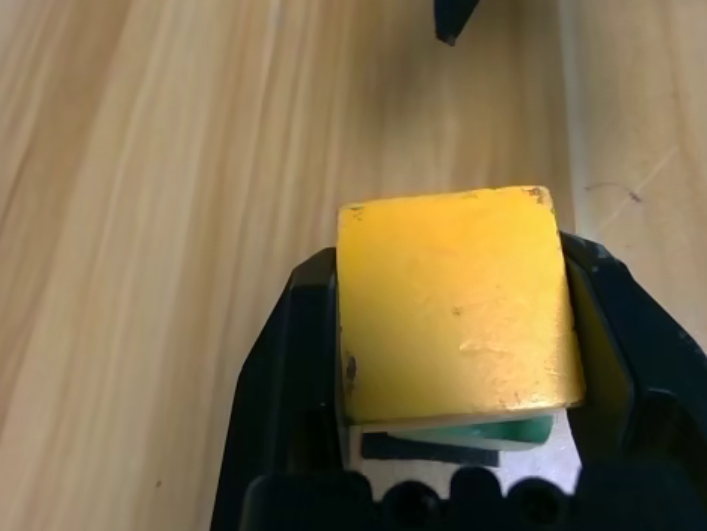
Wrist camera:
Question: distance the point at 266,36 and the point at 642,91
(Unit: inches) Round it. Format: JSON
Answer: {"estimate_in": 7}

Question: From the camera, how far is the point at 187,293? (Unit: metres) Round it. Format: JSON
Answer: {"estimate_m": 0.25}

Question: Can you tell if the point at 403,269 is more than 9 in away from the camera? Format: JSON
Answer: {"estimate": false}

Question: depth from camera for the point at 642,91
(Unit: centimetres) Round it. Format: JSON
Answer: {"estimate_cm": 27}

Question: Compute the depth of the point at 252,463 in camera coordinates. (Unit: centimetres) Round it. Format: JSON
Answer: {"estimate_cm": 8}

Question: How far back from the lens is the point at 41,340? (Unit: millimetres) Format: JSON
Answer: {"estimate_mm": 245}

